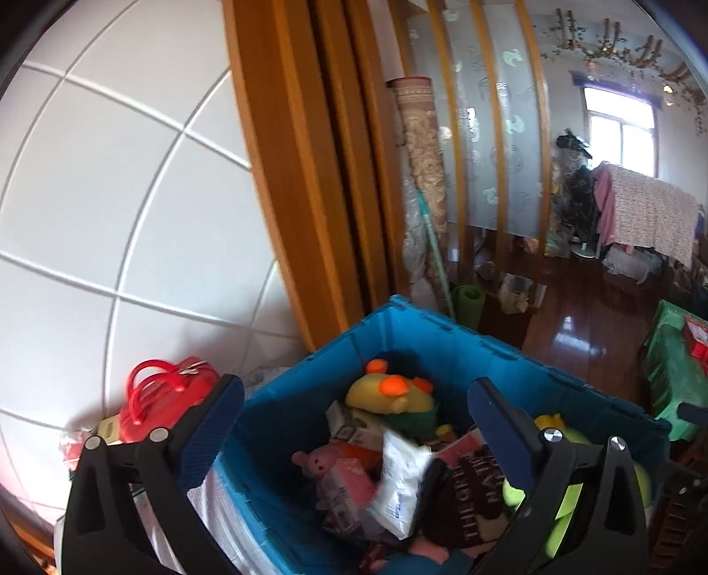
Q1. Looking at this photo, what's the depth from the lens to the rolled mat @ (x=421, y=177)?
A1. 99.8 centimetres

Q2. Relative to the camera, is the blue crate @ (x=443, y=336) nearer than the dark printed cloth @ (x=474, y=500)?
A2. no

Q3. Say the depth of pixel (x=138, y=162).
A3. 41.7 centimetres

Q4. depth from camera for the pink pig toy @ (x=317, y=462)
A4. 39.6 centimetres

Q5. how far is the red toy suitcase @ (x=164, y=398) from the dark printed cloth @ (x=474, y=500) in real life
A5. 59.3 centimetres

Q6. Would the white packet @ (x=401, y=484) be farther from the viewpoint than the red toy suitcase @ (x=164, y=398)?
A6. no

